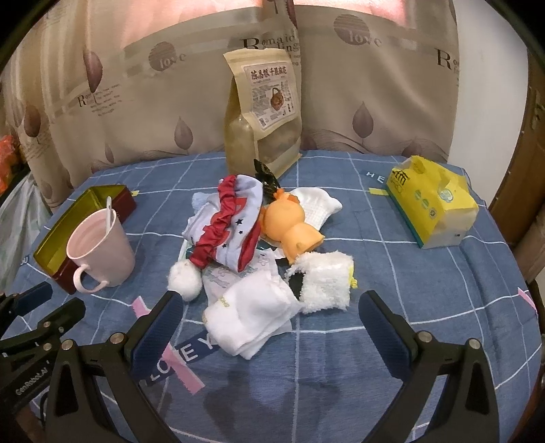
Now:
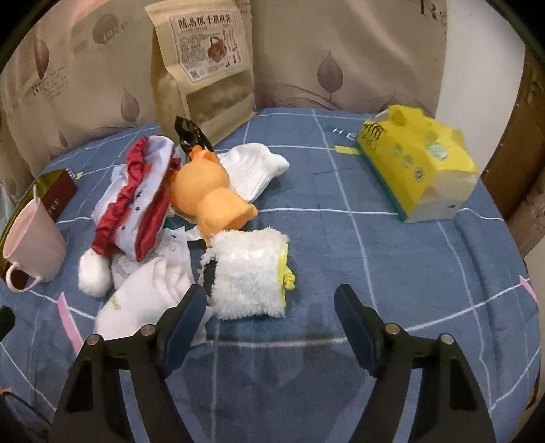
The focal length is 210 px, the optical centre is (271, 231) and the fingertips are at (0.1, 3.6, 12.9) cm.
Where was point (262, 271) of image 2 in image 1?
[340, 277]
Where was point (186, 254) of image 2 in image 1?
[275, 268]
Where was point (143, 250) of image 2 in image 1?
[243, 264]
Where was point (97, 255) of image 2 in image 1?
[192, 266]
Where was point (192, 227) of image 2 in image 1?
[274, 249]
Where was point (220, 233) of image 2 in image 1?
[305, 253]
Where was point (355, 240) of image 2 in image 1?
[388, 262]
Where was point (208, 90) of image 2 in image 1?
[271, 135]
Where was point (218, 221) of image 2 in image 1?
[305, 245]
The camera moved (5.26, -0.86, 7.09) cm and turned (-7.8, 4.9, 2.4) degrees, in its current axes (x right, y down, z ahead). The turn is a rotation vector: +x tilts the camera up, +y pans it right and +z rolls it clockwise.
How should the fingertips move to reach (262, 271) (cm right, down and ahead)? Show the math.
Same point in image 1: (340, 277)
Lens distortion: small
With the camera's turn undone = (340, 277) rotated by (7.8, -4.9, -2.4) degrees = (321, 245)
Shift in x = 321 - 262 = 59 px
Pixels from centre = 321 - 271 = 50 px
Depth = (focal length × move right - pixels from centre × move ahead) / shift = (210 × 5.26 - 50 × 7.09) / 59 = (1104.6 - 354.5) / 59 = 750.1 / 59 = 12.7 cm
Right of the camera = (x - centre x) × depth / focal length = (262 - 271) × 12.7 / 210 = -0.5 cm
Down from the camera = (y - centre y) × depth / focal length = (271 - 231) × 12.7 / 210 = 2.4 cm
Offset = (right, down, depth) - fingertips = (-0.5, 2.4, 12.7) - (0.1, 3.6, 12.9) = (-0.6, -1.2, -0.2) cm
Between the fingers? maybe
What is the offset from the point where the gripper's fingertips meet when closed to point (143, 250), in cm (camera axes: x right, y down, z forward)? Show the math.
Same point in image 1: (243, 264)
Lens distortion: too large to triangulate
Estimated depth ≈ 13.9 cm
Right of the camera ≈ -9.8 cm
Down from the camera ≈ 1.5 cm
Offset = (right, down, depth) - fingertips = (-9.8, 1.5, 13.9) - (0.1, 3.6, 12.9) = (-9.9, -2.1, 1.0) cm
Between the fingers? no
